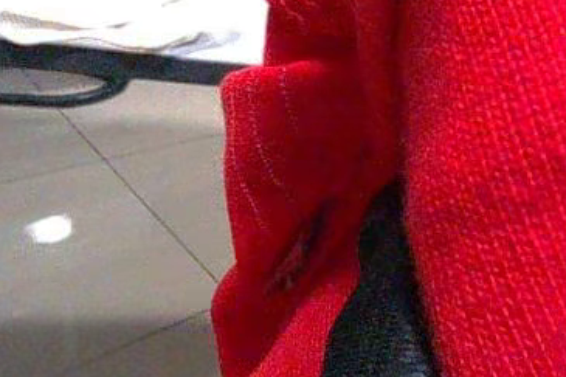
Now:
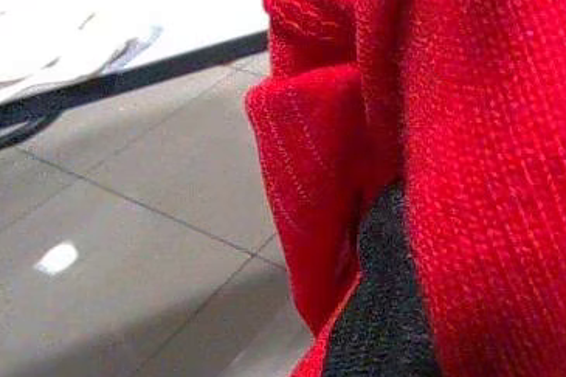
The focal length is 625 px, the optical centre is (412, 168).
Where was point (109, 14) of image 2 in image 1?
[194, 3]
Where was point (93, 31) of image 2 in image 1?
[172, 12]
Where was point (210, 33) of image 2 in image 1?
hidden
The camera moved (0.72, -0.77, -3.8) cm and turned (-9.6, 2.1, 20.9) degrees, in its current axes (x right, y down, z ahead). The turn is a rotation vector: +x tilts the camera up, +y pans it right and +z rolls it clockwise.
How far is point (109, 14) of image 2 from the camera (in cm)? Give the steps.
In image 1: (194, 3)
Lens distortion: small
With the camera's turn undone = (194, 3) rotated by (9.6, -2.1, -20.9) degrees = (90, -15)
Parallax in y = -15 - 14 = -29 px
Pixels from centre = -15 - 168 = -183 px
Depth = (focal length × move down - pixels from centre × move ahead) / parallax = (625 × (-0.77) - (-183) × (-3.8)) / (-29) = (-481.25 - 695.4) / (-29) = -1176.65 / (-29) = 40.6 cm
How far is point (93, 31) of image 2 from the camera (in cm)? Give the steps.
In image 1: (172, 12)
Lens distortion: small
With the camera's turn undone = (172, 12) rotated by (9.6, -2.1, -20.9) degrees = (72, 3)
Parallax in y = 3 - 31 = -28 px
Pixels from centre = 3 - 168 = -165 px
Depth = (focal length × move down - pixels from centre × move ahead) / parallax = (625 × (-0.77) - (-165) × (-3.8)) / (-28) = (-481.25 - 627) / (-28) = -1108.25 / (-28) = 39.6 cm
